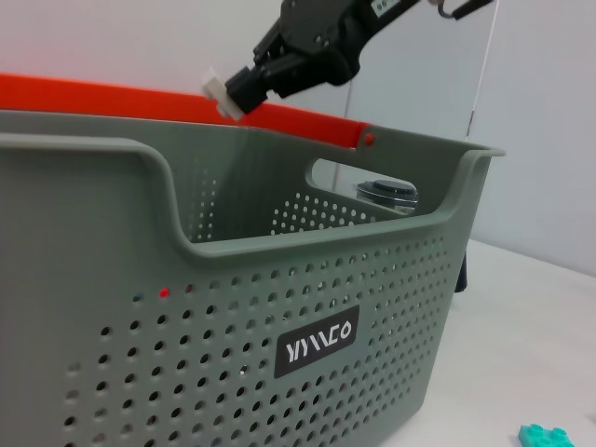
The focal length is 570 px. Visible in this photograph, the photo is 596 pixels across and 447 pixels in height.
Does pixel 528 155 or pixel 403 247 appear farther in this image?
pixel 528 155

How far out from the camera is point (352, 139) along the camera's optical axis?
469 millimetres

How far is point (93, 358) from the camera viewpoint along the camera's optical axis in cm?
18.5

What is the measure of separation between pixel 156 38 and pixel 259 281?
11.80 inches

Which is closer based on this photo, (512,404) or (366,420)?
(366,420)

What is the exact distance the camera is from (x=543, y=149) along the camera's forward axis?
2.871 feet

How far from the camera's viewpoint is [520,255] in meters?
0.895

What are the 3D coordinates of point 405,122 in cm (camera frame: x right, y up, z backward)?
(15.3, 14.2, -76.8)

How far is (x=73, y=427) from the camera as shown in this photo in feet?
0.611

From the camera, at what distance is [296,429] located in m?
0.275

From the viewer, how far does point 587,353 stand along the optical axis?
56.3 centimetres

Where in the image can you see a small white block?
(218, 90)

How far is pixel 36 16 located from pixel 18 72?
0.129 ft

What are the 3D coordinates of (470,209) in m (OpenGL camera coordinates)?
(0.111, 0.011, -0.354)

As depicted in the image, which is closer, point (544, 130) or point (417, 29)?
point (417, 29)

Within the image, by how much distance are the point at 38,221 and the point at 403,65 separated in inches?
25.03

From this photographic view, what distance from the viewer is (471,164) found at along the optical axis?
319mm

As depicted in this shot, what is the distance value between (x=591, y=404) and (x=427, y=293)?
225 millimetres
